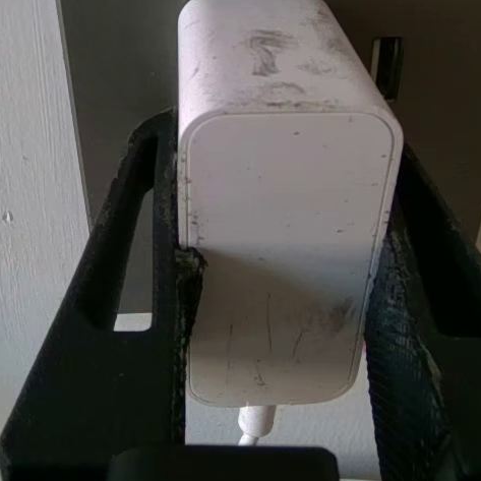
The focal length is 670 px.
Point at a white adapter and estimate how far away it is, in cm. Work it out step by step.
Pixel: (287, 126)
Endpoints: (179, 199), (392, 199)
Apparent size = 392 - 179 = 213 px
Physical size: about 3.0 cm
Depth = focal length * physical size / apparent size = 670 * 3.0 / 213 = 9.4 cm
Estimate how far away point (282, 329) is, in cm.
10.7
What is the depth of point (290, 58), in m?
0.098
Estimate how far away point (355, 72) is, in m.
0.095
